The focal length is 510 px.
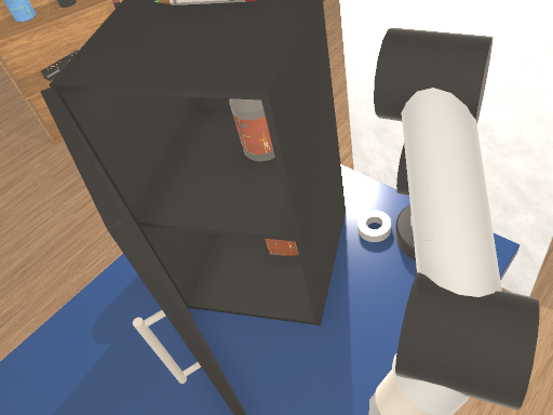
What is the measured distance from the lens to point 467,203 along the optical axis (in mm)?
481

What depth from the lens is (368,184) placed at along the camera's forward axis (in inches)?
42.14

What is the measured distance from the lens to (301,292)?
3.013 feet

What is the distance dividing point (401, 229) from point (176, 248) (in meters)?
0.404

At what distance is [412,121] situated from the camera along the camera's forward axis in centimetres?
53.5

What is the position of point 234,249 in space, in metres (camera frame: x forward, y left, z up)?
(1.010, 0.080, -0.082)

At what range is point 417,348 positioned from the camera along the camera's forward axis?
1.471 feet

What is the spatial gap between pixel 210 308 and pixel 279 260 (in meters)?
0.152

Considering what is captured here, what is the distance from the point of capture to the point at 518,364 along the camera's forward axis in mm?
414

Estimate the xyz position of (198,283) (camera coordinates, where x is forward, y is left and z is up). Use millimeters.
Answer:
(972, 144, -142)

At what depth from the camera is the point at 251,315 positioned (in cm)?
91.2

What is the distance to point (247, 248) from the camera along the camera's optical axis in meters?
1.006

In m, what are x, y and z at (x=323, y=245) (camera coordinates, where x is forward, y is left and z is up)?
(0.844, -0.079, -0.064)

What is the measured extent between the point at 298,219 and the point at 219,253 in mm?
371

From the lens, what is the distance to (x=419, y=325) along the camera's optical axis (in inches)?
17.64

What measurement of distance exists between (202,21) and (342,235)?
0.510 metres
